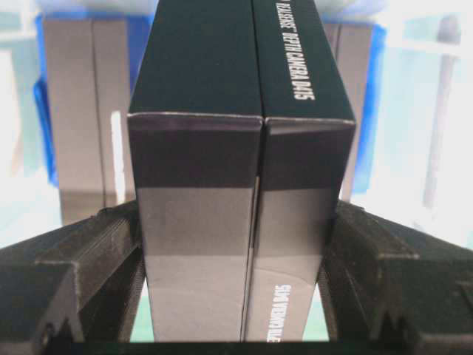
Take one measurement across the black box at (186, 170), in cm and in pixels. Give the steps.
True size ≈ 2.6 cm
Edge pixels: (134, 170), (256, 170)
Size in the image = 256 − 134 = 122 px
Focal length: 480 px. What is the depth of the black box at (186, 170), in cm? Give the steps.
Depth = focal length × true size ÷ size in the image = 480 × 2.6 ÷ 122 = 10.2 cm
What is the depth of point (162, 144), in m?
0.096
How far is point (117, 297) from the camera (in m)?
0.124
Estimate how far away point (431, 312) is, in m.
0.077
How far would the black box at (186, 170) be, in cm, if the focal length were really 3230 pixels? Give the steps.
Depth = focal length × true size ÷ size in the image = 3230 × 2.6 ÷ 122 = 68.8 cm
